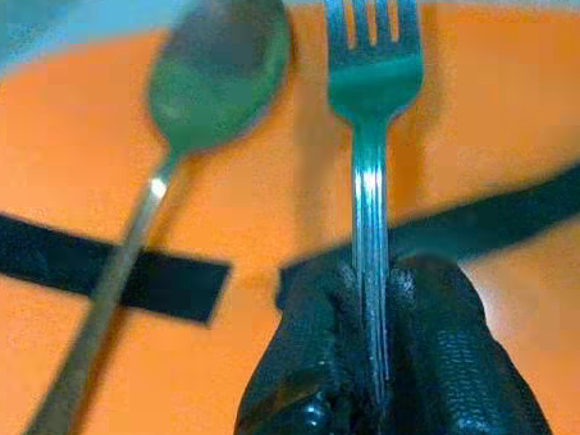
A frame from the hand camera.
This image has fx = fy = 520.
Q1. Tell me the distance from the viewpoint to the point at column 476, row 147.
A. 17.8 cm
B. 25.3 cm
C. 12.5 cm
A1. C. 12.5 cm

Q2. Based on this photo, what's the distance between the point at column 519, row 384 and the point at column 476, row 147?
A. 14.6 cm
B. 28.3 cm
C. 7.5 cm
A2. C. 7.5 cm

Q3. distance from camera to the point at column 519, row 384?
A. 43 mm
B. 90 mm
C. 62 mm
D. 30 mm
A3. C. 62 mm

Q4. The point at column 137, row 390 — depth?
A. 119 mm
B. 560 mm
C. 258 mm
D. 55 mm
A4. A. 119 mm

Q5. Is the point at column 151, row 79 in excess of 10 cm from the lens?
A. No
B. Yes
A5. B. Yes

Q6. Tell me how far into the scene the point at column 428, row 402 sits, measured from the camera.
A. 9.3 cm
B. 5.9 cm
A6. B. 5.9 cm

